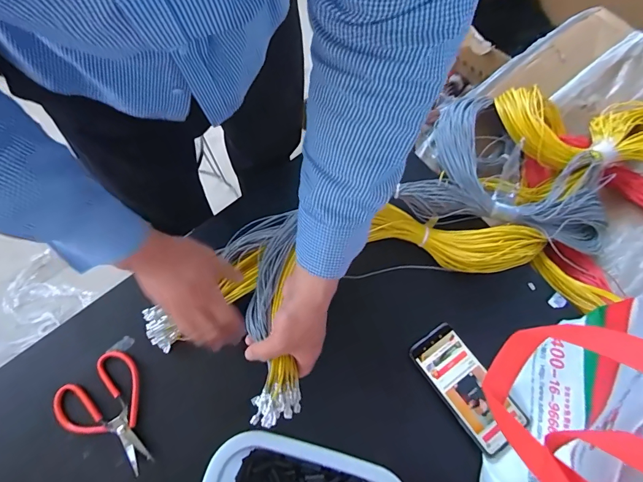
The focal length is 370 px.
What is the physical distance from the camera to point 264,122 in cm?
87.3

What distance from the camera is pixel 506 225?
584mm

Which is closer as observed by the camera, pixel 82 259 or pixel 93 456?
pixel 82 259

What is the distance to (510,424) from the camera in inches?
12.19

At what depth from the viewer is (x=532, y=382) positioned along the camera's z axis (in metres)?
0.509

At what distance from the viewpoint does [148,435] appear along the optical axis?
1.622 feet

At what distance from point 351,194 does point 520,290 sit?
0.388 meters

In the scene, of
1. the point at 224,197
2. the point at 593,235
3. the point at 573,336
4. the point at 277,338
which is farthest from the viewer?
the point at 224,197

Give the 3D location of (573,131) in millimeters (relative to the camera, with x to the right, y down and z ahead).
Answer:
(517, -225, 764)

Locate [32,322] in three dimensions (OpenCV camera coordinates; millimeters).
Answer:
(-882, 250, 1137)

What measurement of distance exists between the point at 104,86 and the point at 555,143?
664mm

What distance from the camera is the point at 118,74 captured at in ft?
1.275

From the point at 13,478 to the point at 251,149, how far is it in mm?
728

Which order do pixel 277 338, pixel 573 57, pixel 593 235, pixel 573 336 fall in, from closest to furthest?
pixel 573 336 < pixel 277 338 < pixel 593 235 < pixel 573 57

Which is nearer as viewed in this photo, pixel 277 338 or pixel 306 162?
pixel 306 162

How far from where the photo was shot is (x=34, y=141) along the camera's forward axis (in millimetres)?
326

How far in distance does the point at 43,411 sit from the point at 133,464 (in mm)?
146

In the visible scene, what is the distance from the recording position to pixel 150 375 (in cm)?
52.5

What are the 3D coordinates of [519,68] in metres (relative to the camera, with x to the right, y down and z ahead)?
(0.416, -0.363, 0.782)

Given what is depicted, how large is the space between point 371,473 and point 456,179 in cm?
44.7

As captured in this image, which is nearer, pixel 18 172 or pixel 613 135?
pixel 18 172

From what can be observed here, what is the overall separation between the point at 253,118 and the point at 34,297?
912mm

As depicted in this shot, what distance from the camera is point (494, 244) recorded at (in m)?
0.562
